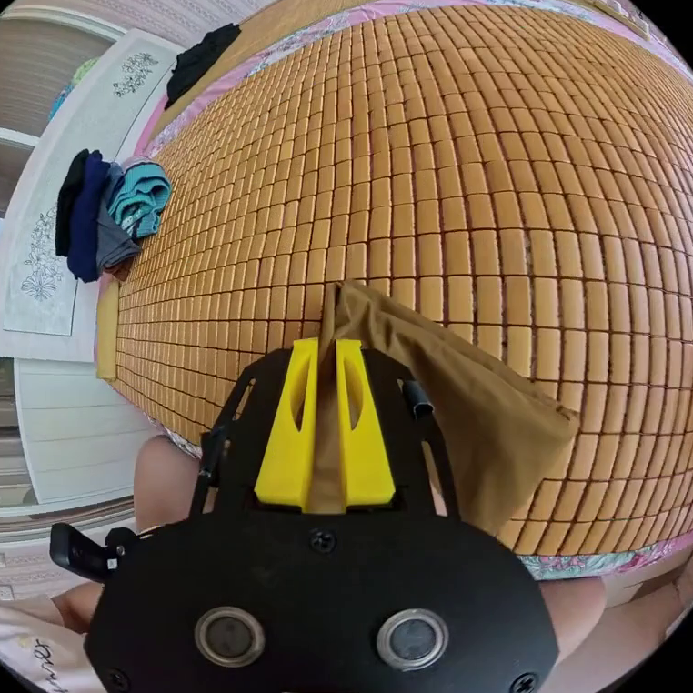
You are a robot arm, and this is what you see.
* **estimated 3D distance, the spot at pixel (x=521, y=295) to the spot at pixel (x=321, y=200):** 22 cm
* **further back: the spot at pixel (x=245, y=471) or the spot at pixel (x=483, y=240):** the spot at pixel (x=483, y=240)
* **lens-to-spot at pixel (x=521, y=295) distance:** 17 cm
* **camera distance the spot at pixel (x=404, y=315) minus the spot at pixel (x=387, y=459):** 13 cm
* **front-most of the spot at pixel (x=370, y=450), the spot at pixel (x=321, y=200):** the spot at pixel (x=370, y=450)
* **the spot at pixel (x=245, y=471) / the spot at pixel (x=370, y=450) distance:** 4 cm
